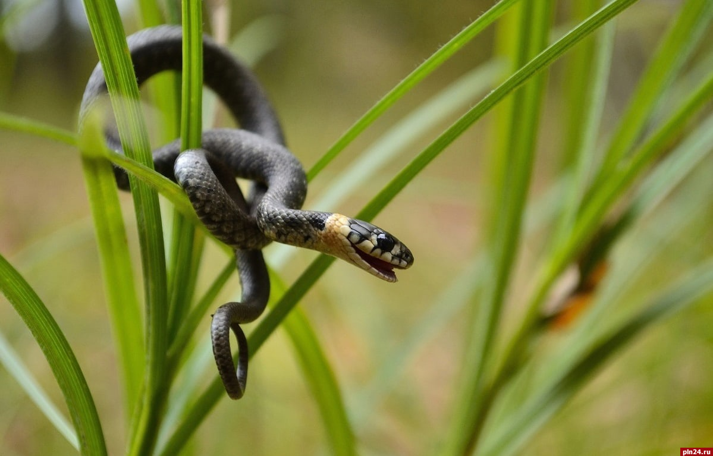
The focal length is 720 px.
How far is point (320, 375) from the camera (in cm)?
14.6
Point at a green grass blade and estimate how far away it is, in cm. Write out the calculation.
Location: (113, 261)
Edge pixels: (90, 119), (131, 412)
Apparent size = √((131 - 90)² + (412 - 119)²) = 296 px
Real size ≈ 5.0 cm
Depth = focal length · real size / apparent size = 720 · 5.0 / 296 = 12.2 cm
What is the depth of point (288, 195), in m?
0.132
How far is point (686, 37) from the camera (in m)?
0.160
